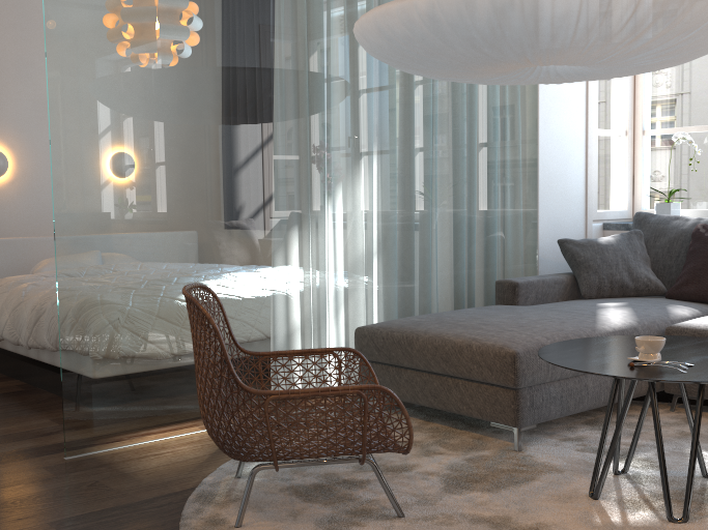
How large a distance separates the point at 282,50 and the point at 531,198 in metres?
1.85

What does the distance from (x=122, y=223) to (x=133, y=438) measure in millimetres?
879

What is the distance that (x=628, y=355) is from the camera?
294 centimetres

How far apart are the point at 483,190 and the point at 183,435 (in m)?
2.14

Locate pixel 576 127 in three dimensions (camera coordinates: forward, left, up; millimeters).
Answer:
(5497, -1330, 819)

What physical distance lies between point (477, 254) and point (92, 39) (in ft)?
7.74

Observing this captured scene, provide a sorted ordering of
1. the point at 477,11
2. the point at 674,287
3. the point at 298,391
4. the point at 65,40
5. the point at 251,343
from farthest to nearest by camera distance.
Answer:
the point at 674,287 > the point at 251,343 > the point at 65,40 > the point at 477,11 > the point at 298,391

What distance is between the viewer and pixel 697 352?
2.97 metres

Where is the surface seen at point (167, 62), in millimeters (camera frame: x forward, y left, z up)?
(3750, 760, 824)

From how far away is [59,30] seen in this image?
346cm

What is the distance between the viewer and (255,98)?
4.03 meters

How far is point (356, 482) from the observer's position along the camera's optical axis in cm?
316

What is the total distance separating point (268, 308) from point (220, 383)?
4.83 ft

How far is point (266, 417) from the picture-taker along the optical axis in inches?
104

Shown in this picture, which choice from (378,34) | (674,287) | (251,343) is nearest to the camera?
(378,34)

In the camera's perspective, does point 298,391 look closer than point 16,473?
Yes

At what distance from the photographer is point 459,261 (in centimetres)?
491

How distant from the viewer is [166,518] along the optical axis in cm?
286

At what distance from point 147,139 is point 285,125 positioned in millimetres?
690

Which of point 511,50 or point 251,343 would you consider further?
point 251,343

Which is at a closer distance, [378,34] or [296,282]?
[378,34]

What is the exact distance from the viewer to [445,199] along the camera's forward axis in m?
4.82

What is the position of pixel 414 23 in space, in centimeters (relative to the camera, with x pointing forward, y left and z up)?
(305, -20, 80)
